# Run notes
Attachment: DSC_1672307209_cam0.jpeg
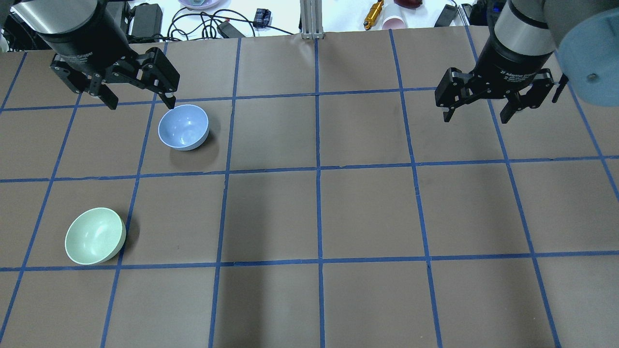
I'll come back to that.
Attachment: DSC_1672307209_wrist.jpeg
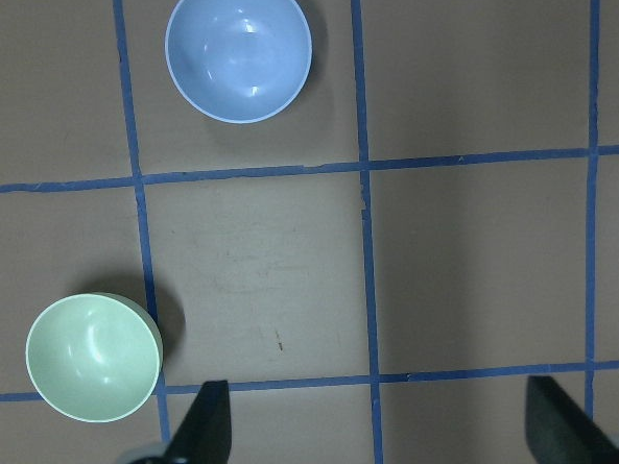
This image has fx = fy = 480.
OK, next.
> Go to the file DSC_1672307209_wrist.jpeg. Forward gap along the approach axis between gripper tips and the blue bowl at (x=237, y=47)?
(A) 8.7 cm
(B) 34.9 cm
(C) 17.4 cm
B
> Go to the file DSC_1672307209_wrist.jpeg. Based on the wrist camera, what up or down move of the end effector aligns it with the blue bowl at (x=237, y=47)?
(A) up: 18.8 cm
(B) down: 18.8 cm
A
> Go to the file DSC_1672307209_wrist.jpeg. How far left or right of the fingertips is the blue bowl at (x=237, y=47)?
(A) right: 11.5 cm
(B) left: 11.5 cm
B
